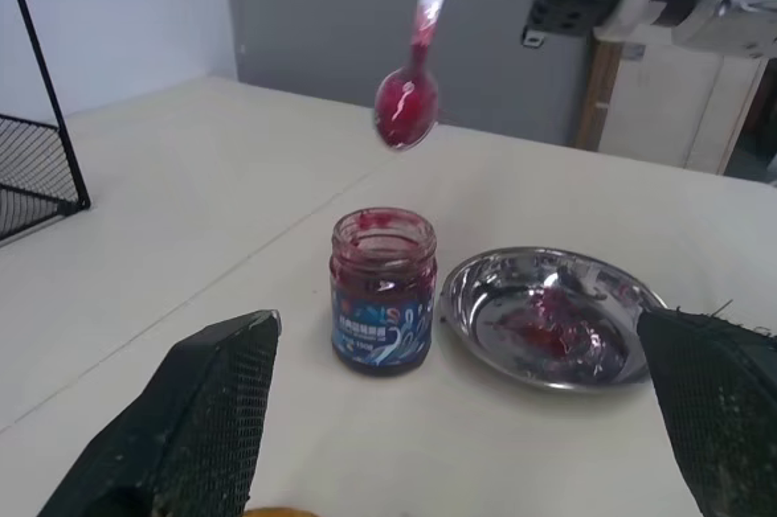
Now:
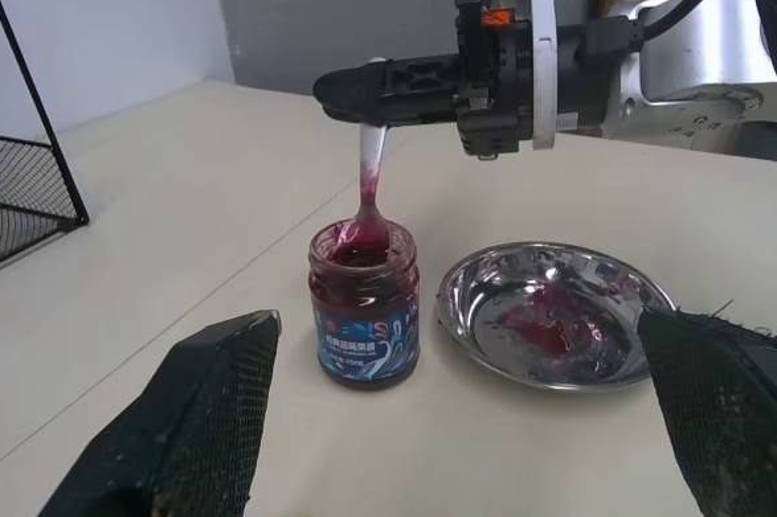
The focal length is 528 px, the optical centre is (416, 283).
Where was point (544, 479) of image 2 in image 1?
[544, 475]
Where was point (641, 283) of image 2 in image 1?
[640, 292]
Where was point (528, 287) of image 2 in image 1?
[529, 291]
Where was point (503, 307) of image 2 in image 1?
[504, 309]
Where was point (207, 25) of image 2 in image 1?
[214, 22]
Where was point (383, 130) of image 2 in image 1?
moved
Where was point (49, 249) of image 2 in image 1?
[48, 231]
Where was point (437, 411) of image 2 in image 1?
[439, 406]
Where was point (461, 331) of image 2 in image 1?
[464, 329]
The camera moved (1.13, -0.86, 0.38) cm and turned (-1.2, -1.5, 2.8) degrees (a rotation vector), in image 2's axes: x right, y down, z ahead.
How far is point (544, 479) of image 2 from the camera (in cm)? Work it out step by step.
Match in image 1: (544, 475)
Lens distortion: small
Corrected for the turn = (544, 475) rotated by (1.2, 1.5, -2.8) degrees = (567, 457)
Disparity in x = 567 - 544 = 23 px
Pixels from centre = 567 - 416 = 151 px
Depth = (focal length * move right - pixels from centre * move ahead) / disparity = (528 * 1.13 - 151 * 0.38) / 23 = (596.64 - 57.38) / 23 = 539.26 / 23 = 23.4 cm
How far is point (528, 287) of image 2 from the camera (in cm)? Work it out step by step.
Match in image 1: (529, 291)
Lens distortion: small
Corrected for the turn = (529, 291) rotated by (1.2, 1.5, -2.8) degrees = (544, 274)
Disparity in x = 544 - 528 = 16 px
Pixels from centre = 544 - 416 = 128 px
Depth = (focal length * move right - pixels from centre * move ahead) / disparity = (528 * 1.13 - 128 * 0.38) / 16 = (596.64 - 48.64) / 16 = 548 / 16 = 34.2 cm
